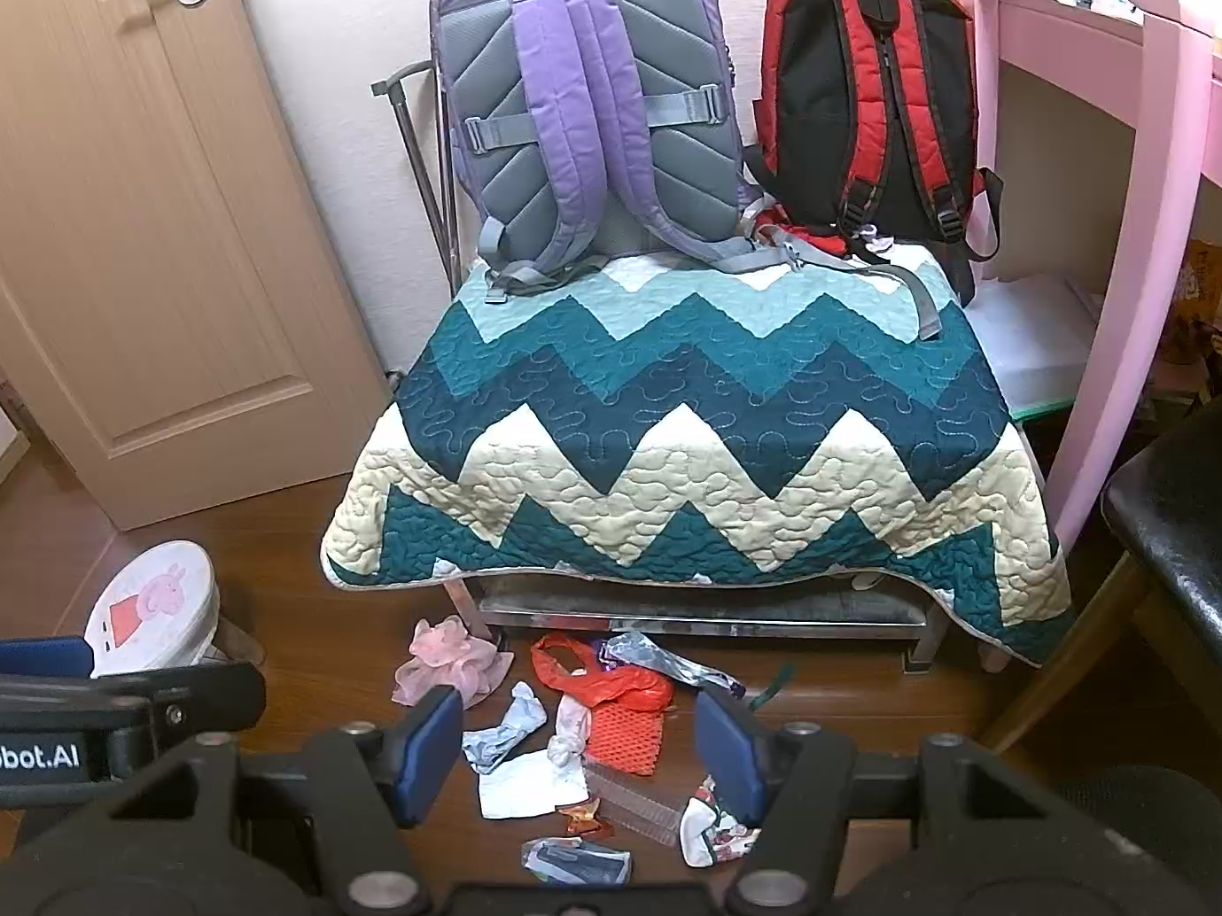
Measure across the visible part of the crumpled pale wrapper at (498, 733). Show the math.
Actual span ≈ 12.0 cm
Opposite edges: (468, 762), (537, 697)
Span in the image = √((537 − 468)² + (762 − 697)²) = 95 px
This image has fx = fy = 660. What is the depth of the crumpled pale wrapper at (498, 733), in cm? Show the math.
Depth = focal length × actual span ÷ span in the image = 660 × 12.0 ÷ 95 = 83.4 cm
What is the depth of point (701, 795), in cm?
66.3
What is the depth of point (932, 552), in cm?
58.9
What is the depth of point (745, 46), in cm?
63.0
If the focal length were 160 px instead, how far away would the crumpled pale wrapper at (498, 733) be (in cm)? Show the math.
Depth = focal length × actual span ÷ span in the image = 160 × 12.0 ÷ 95 = 20.2 cm
